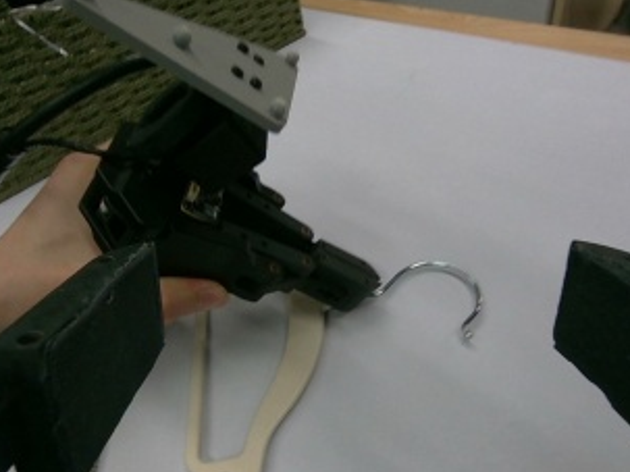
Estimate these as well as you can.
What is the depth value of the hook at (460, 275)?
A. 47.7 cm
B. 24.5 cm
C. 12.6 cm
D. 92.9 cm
B.
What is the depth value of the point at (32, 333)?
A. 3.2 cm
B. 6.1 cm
B.
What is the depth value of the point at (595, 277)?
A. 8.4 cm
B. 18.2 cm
A.
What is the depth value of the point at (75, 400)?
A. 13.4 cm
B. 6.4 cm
B.
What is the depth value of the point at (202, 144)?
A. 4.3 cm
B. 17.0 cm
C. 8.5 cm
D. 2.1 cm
B.
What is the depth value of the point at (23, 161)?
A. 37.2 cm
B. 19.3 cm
A.
